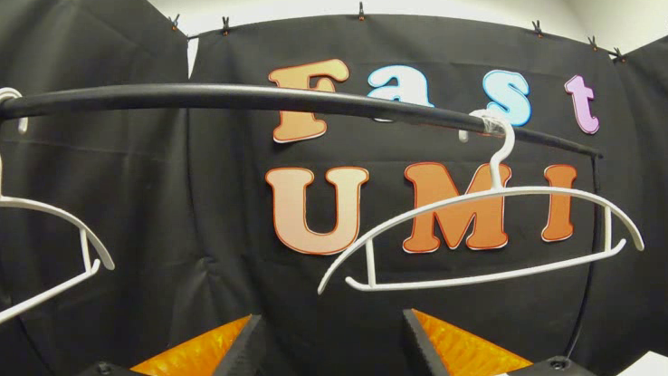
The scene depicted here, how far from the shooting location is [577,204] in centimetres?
82.0

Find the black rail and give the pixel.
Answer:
(259, 98)

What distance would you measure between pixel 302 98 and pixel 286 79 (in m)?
0.94

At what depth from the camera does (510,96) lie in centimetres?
89.0

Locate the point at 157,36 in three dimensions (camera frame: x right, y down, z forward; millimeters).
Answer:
(-676, -655, 809)

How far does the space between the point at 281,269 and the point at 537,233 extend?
942 millimetres

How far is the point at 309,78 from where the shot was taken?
1020mm

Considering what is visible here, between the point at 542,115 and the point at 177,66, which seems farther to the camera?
the point at 177,66

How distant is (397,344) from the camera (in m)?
0.91

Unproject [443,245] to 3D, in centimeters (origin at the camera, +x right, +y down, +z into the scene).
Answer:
(36.3, 21.8, 89.0)

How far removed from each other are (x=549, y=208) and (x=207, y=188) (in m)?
1.28

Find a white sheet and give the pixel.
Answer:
[648, 374]

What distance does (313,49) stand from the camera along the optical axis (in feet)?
3.40

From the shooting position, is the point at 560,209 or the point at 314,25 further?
the point at 314,25

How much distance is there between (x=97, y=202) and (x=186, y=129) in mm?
572

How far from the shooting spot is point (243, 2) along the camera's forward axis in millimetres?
1107

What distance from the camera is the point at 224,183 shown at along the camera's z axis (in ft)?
3.41

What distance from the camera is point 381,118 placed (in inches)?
9.26
